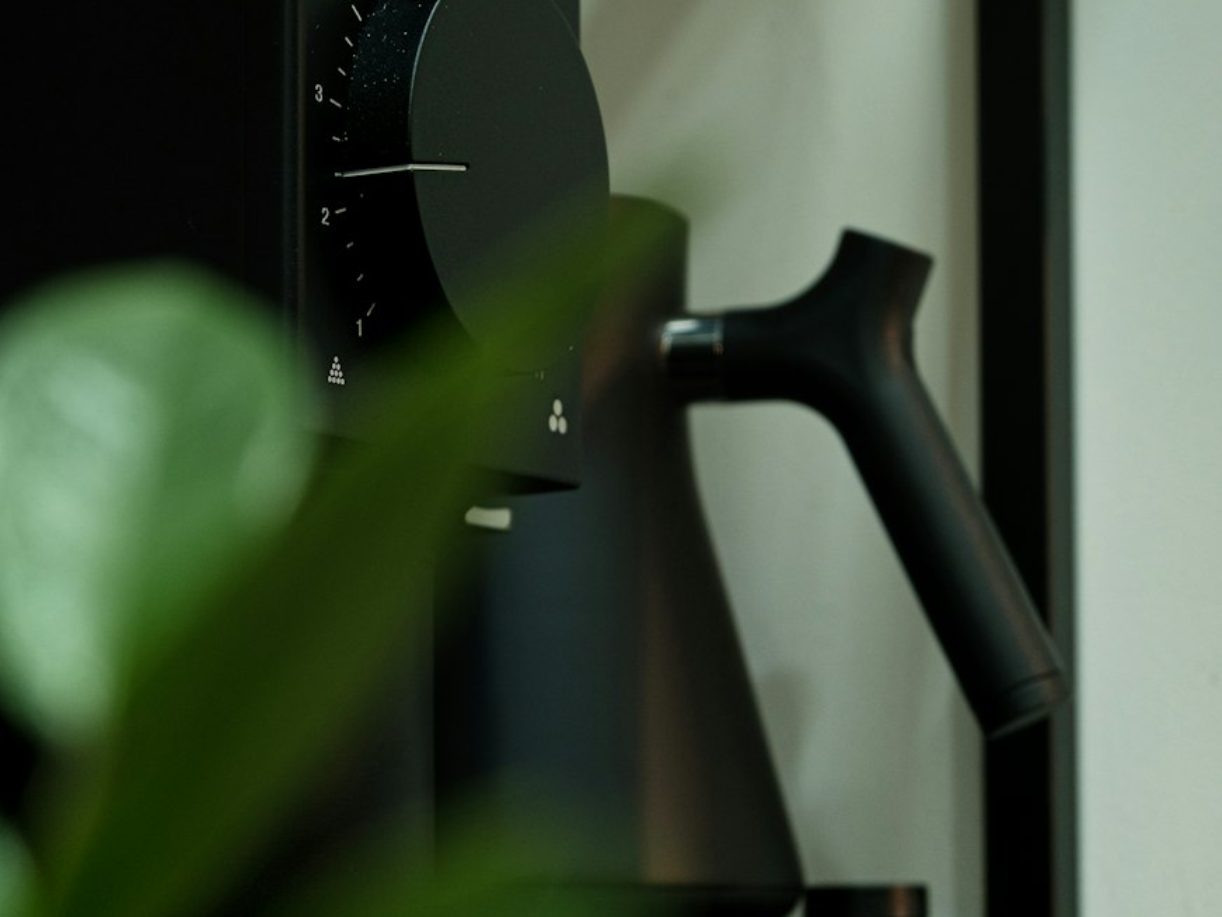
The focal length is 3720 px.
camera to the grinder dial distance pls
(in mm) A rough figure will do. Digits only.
722
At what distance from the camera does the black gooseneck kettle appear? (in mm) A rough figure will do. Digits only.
893
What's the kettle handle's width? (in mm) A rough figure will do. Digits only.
23
